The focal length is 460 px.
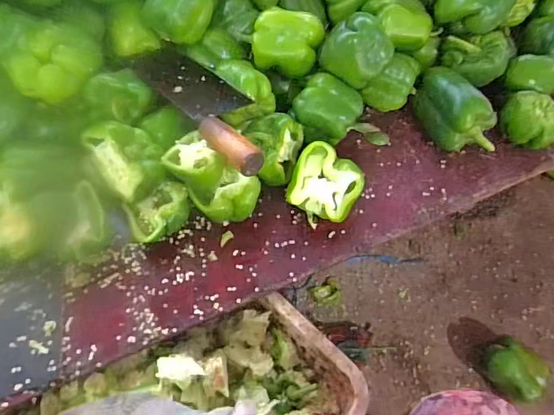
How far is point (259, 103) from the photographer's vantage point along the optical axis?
1.999ft

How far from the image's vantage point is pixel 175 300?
0.542 m

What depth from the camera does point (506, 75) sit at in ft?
2.268

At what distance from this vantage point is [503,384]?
754mm

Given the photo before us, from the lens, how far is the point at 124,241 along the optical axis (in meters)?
0.576

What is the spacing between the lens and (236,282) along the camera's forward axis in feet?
1.822

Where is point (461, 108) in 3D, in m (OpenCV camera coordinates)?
(0.253, -0.137, 0.635)

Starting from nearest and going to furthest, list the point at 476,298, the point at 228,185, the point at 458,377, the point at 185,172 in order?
1. the point at 185,172
2. the point at 228,185
3. the point at 458,377
4. the point at 476,298

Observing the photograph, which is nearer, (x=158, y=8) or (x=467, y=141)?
(x=158, y=8)

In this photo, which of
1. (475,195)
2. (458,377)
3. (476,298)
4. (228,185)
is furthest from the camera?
(476,298)

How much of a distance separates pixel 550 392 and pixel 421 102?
1.777 ft

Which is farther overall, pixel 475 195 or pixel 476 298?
pixel 476 298

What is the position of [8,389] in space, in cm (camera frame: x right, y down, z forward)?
(-27.9, 18.9, 47.9)

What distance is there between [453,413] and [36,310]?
0.442 metres

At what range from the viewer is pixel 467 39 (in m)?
0.677

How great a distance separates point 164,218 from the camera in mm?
560

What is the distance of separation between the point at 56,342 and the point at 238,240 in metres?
0.234

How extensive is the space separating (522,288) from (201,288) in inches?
26.77

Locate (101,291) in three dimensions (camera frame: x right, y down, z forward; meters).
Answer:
(-0.208, 0.099, 0.542)

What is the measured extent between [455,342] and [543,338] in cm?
16.9

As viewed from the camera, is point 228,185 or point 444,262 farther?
point 444,262

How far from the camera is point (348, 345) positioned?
801mm

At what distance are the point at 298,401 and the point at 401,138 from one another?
15.56 inches
